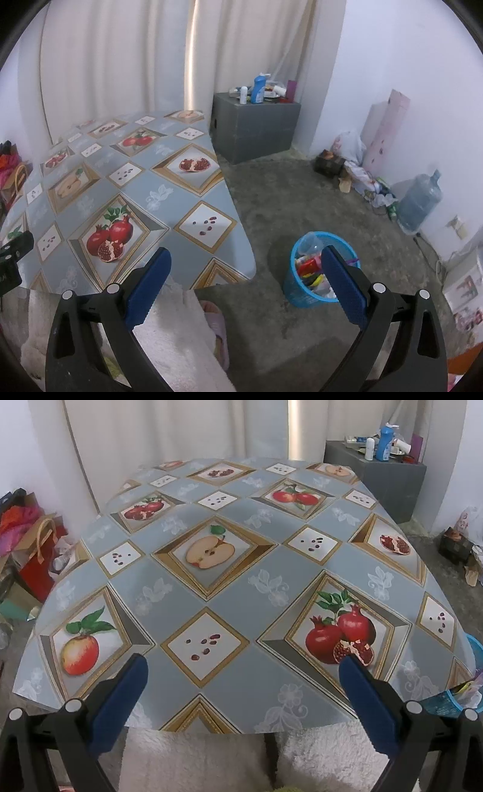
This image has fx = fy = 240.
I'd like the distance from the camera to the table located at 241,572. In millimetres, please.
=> 301 mm
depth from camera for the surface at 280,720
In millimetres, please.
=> 184 mm
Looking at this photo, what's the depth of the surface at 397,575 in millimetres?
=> 280 mm
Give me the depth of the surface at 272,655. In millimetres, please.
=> 226 mm
